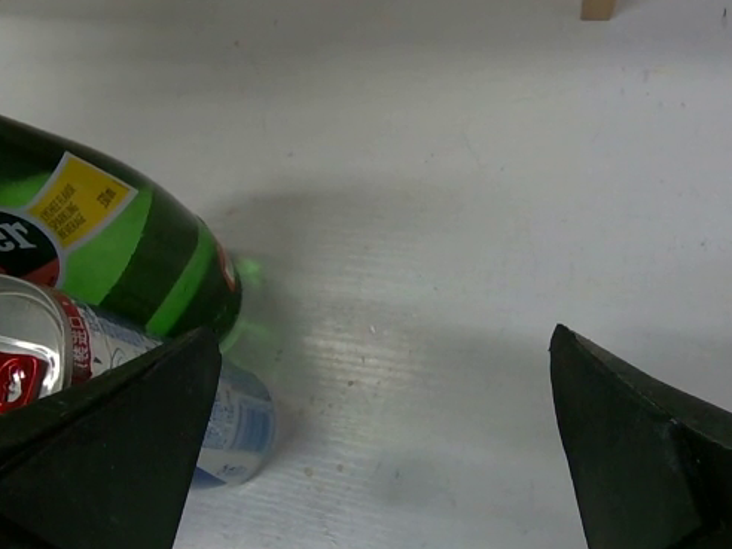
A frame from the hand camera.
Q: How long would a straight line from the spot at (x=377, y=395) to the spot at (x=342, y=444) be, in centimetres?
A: 2.5 cm.
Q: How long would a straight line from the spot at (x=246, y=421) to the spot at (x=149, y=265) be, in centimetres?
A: 6.8 cm.
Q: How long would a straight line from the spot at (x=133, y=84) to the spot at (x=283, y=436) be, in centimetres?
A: 22.1 cm.
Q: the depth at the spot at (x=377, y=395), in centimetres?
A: 25.3 cm.
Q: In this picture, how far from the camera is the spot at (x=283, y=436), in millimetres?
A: 256 mm.
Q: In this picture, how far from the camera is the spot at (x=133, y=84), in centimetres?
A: 34.1 cm.
